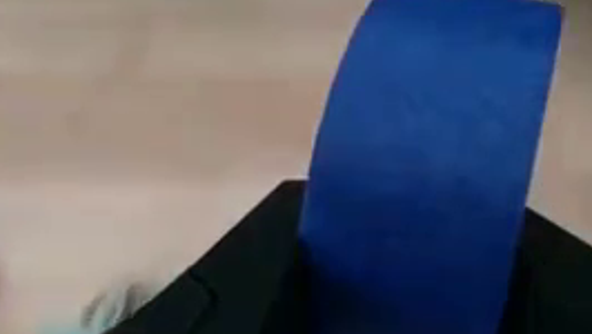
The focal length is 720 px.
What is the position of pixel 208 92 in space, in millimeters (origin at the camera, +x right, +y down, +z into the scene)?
(-39, -34, 322)

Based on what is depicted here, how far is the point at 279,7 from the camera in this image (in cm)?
32.7

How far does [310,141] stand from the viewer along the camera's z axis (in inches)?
12.19

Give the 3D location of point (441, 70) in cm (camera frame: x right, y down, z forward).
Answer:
(1.7, -1.1, 8.3)

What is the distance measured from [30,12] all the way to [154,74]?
7.4cm

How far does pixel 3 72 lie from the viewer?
13.39 inches

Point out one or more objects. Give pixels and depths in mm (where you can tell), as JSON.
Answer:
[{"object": "outer band", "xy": [430, 119]}, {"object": "blue tape roll", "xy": [430, 197], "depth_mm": 80}]

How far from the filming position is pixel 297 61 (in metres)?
0.32

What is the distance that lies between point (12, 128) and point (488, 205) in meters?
0.30

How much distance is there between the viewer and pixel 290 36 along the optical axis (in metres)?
0.32

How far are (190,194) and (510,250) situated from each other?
24.3cm

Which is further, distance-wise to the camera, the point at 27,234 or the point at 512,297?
the point at 27,234

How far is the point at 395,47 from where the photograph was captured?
0.09 meters

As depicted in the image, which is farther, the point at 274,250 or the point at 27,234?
the point at 27,234

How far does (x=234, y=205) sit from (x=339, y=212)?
227mm

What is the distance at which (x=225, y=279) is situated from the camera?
2.93 inches

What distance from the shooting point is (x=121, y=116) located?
1.068 feet
